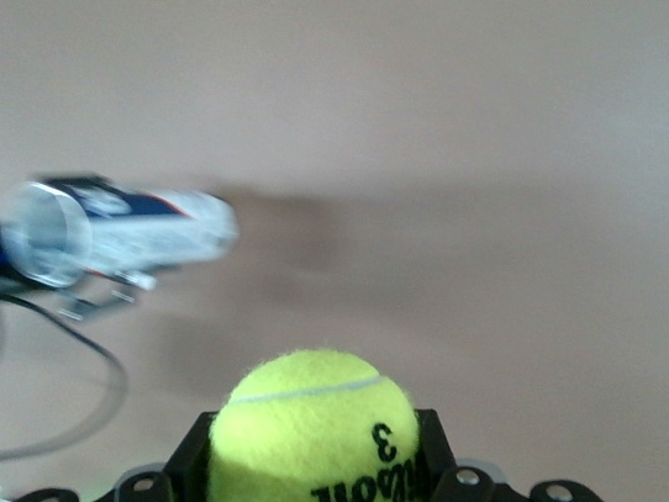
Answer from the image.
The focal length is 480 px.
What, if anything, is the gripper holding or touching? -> The gripper is holding a yellow-green tennis ball.
Range to the ball at 314,449? Round it. Don't use digits. -> eleven centimetres
Estimate the distance from the camera to the spot at pixel 407,459. Round it. Don't use digits. -> twelve centimetres
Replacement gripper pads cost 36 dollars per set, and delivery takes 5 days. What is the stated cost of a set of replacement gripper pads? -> The stated cost is 36 dollars per set.
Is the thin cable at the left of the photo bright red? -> No, the cable is not bright red; it appears dark.
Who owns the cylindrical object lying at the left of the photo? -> The photo does not make it possible to tell who owns the cylindrical object.
Would you say the spot at pixel 310,487 or the spot at pixel 112,54 is farther from the camera? -> the spot at pixel 112,54
